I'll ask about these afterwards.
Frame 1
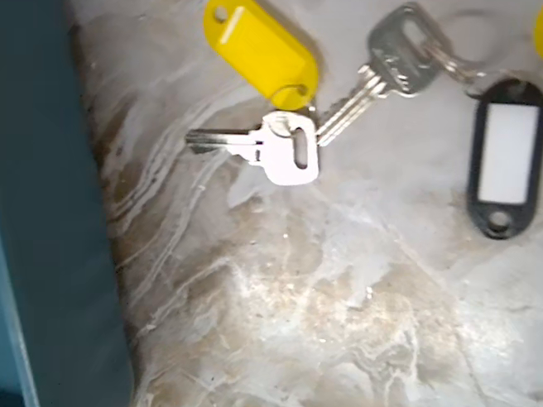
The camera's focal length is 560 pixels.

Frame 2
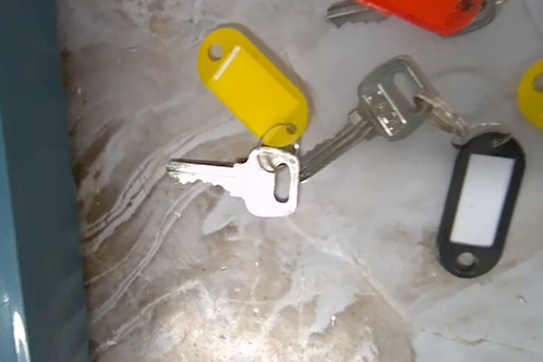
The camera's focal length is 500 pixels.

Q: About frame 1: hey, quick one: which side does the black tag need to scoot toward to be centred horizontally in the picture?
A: Left.
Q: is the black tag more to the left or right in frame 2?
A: Right.
